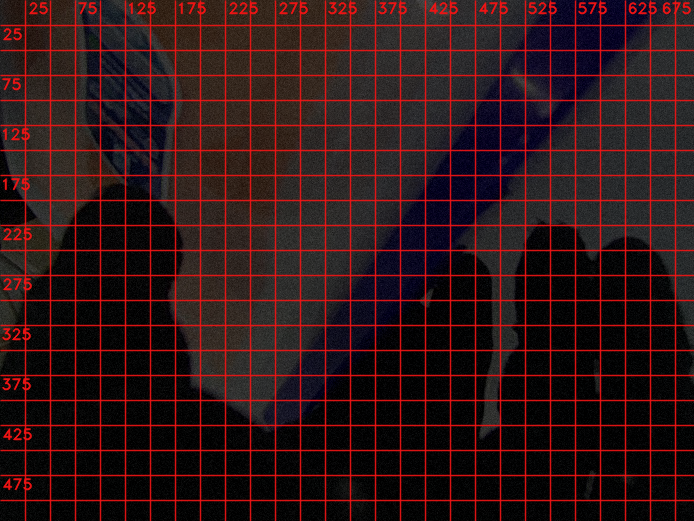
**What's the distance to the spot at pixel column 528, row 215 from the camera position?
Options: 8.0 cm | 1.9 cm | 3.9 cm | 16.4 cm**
16.4 cm

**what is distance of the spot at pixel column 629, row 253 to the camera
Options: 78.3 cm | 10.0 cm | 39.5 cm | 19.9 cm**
10.0 cm

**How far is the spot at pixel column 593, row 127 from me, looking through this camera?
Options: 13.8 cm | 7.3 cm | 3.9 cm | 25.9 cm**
13.8 cm

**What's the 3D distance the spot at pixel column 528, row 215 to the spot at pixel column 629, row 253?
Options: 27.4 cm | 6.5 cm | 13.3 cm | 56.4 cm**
6.5 cm

